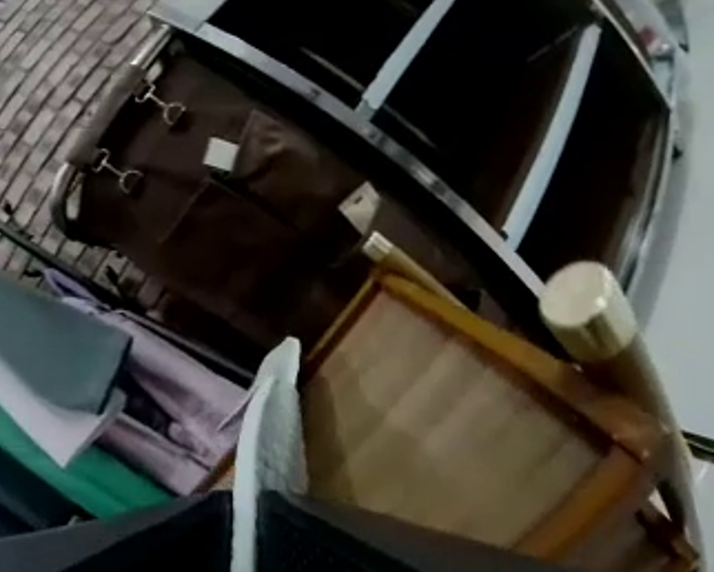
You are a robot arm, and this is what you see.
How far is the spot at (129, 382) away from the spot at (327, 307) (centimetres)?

Close to 31.7cm.

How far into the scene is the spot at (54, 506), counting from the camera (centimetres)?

About 41.3cm from the camera.

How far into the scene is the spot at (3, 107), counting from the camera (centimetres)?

Looks like 55.6cm.

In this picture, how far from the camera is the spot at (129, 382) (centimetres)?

That's 40.5cm.

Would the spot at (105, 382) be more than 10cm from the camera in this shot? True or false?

True.

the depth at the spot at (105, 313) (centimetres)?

It's roughly 42.3cm from the lens.

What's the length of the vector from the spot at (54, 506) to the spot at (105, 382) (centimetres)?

That's roughly 48.7cm.

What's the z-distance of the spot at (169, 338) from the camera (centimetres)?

Roughly 45.9cm from the viewpoint.

